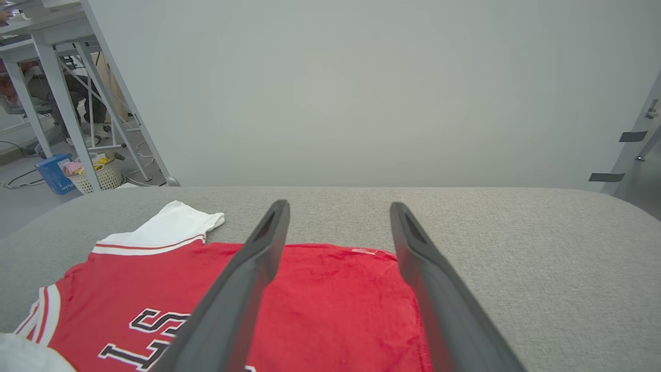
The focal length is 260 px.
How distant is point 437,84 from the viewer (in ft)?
1.417

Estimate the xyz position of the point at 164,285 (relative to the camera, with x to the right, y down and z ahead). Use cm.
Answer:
(-17.5, 10.8, 26.7)

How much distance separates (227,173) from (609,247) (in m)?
0.708

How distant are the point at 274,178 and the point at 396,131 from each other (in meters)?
0.316

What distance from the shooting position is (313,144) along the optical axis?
1.832ft

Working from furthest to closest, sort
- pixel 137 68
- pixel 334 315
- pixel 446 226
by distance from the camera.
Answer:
1. pixel 137 68
2. pixel 446 226
3. pixel 334 315

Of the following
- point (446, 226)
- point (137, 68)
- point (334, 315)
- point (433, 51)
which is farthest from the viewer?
point (137, 68)

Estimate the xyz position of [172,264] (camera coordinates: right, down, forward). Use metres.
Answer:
(-0.182, 0.093, 0.291)

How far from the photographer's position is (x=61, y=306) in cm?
25.2

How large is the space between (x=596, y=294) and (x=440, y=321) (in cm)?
27.1

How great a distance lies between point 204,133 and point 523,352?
0.673 metres

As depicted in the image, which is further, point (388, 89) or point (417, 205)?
point (388, 89)

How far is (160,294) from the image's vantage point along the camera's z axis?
0.844 ft

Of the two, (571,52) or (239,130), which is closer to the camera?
(571,52)

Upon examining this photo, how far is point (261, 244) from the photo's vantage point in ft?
0.270

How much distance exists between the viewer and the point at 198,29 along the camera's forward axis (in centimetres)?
48.7

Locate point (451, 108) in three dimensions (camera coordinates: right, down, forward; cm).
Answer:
(21.6, -13.6, 44.6)

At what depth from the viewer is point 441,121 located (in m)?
0.462

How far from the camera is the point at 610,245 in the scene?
0.861ft

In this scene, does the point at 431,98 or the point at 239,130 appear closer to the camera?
the point at 431,98

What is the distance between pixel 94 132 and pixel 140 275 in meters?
2.258

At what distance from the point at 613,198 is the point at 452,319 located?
0.460 metres

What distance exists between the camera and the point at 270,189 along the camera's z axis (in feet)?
1.436
